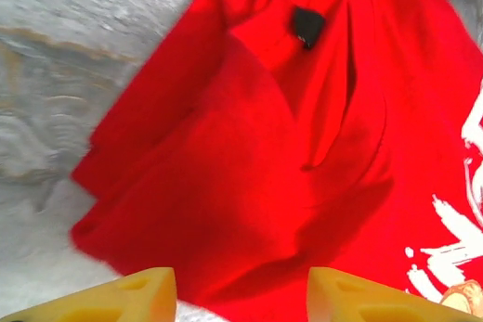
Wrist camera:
> left or right: which way does the small black tag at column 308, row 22 go to reach the red cloth at column 185, row 175?
Left
> Moving forward 50 millimetres, would the gripper's fingertips go farther than the small black tag?
No
